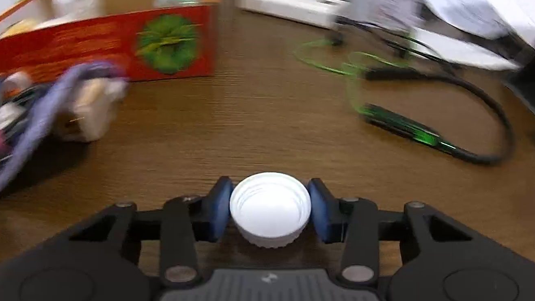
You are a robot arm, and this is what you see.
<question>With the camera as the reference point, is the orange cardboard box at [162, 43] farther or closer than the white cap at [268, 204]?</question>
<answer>Farther.</answer>
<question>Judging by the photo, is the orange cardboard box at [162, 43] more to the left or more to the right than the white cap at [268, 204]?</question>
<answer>Left.</answer>
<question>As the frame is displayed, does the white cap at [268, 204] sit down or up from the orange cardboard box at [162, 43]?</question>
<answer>Down.</answer>
